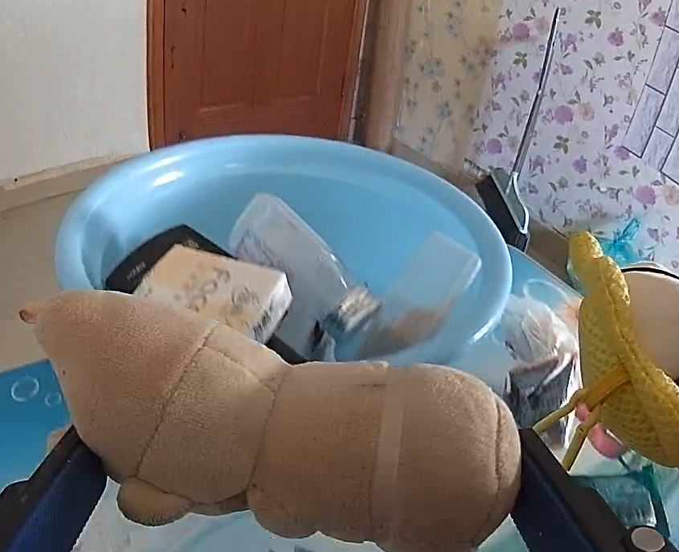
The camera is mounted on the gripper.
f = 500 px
The z-distance from the camera to the surface at (389, 327) is 230 millimetres.
The Euclidean distance from the surface at (383, 75) to the surface at (522, 329) measures 1715 millimetres.
For the surface at (522, 329) versus the surface at (383, 75), the deeper object is the surface at (383, 75).
The range from the camera to the surface at (656, 355) is 132 millimetres.
